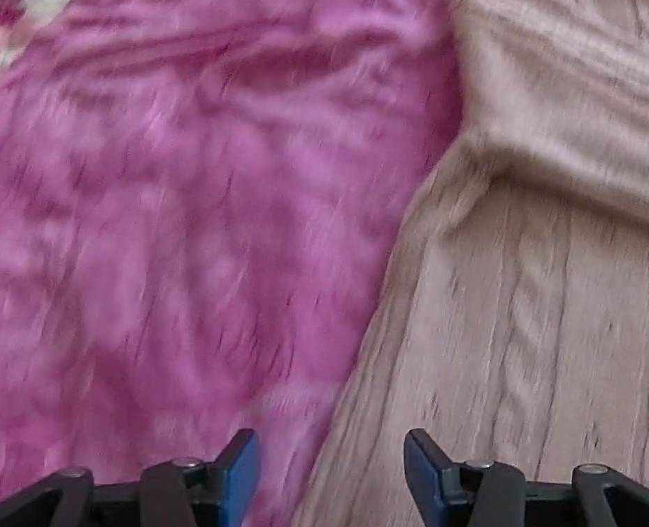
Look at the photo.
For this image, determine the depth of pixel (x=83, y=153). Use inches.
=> 9.5 inches.
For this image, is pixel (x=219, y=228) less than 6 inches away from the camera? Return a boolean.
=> False
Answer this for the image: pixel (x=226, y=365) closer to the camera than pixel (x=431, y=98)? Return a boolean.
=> True
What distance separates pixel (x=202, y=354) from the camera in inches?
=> 7.7 inches.
